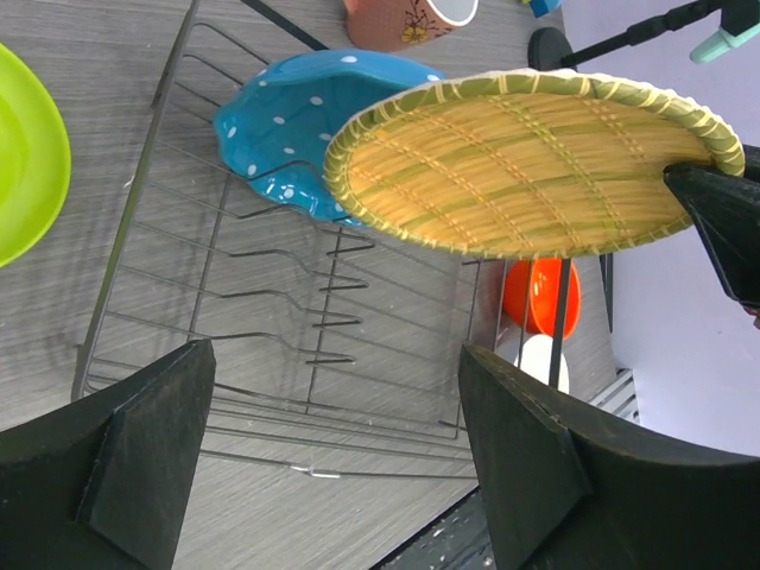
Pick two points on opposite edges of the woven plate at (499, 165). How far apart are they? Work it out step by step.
True size ≈ 16.4 cm
Edge pixels: (325, 163), (743, 163)
Apparent size = 743 − 325 = 418 px
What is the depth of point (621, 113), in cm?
18.4
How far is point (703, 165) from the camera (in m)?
0.198
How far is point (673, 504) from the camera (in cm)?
5.3
